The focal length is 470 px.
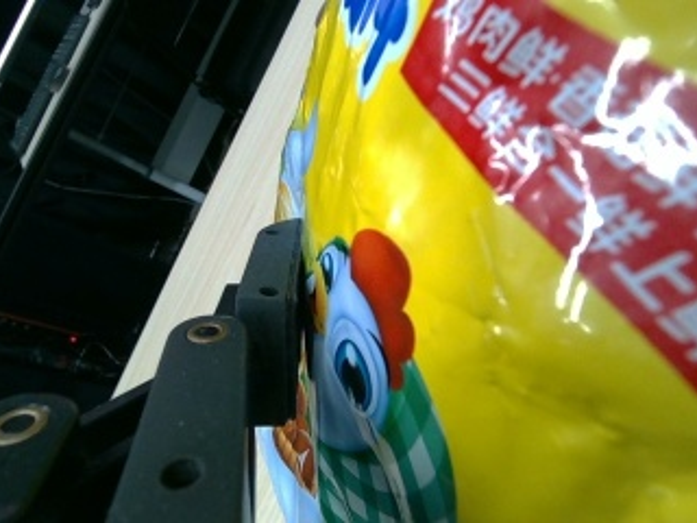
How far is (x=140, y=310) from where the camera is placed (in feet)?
6.183

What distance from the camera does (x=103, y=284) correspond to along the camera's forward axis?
5.918ft

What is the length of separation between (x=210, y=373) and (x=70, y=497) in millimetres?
24

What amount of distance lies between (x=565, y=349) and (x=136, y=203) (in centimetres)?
202.9

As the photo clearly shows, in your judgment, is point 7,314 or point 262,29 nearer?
point 262,29

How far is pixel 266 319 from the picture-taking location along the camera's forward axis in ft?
0.296

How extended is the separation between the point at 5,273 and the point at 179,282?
160.1cm

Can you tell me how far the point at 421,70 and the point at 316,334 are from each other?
5.1cm

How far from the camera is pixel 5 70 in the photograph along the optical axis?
1.382 m

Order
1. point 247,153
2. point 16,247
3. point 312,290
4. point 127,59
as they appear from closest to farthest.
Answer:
point 312,290 < point 247,153 < point 16,247 < point 127,59

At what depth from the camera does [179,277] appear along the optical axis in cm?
48.2

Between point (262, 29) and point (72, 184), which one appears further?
point (72, 184)

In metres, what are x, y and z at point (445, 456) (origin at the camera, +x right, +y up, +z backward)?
(0.013, -0.026, -0.063)

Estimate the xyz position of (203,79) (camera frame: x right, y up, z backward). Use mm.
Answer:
(-380, 476, -1224)

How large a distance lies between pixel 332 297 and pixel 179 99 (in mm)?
2070

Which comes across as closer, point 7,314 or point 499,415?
point 499,415

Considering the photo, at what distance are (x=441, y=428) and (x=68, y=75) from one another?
53.42 inches

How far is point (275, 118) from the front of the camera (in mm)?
459

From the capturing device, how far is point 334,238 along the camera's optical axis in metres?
0.081

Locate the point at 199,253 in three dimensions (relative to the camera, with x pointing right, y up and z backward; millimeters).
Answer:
(-150, 8, -470)

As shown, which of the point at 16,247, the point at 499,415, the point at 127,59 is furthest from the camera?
the point at 127,59

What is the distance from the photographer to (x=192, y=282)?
1.489 feet

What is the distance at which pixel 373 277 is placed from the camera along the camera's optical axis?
0.072 meters
